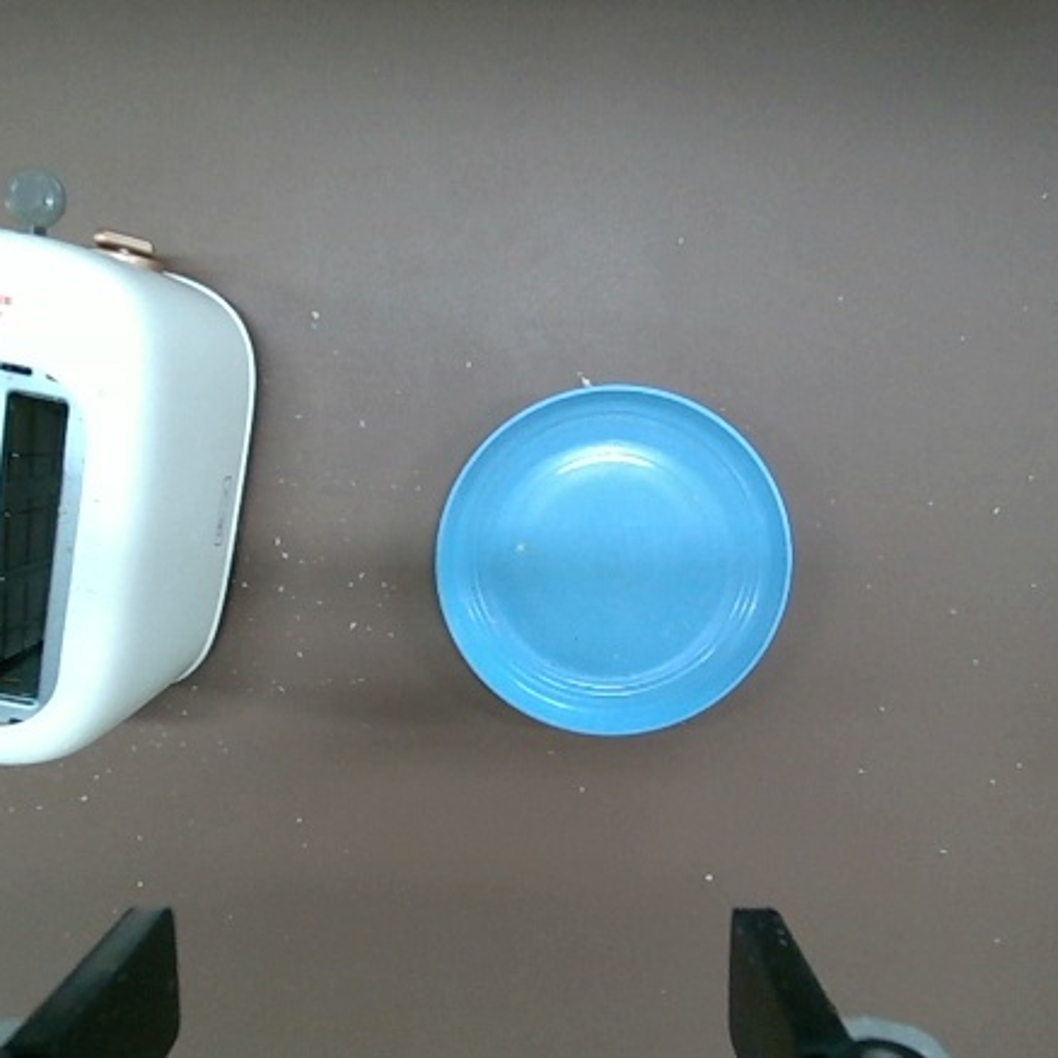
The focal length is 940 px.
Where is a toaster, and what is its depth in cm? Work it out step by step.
Pixel: (97, 370)
Edge pixels: (19, 762), (48, 237)
Span in the image = sqrt((48 - 19)**2 + (762 - 237)**2) = 526 px
Real span ~ 21.6 cm
Depth = focal length * real span / span in the image = 940 * 21.6 / 526 = 38.6 cm
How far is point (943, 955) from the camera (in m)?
0.593
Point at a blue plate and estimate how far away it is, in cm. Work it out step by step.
Pixel: (617, 532)
Edge pixels: (436, 561), (791, 561)
Span in the image = 791 - 436 = 355 px
Real span ~ 19.8 cm
Depth = focal length * real span / span in the image = 940 * 19.8 / 355 = 52.4 cm
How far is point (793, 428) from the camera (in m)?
0.534
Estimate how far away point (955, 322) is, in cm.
52.5
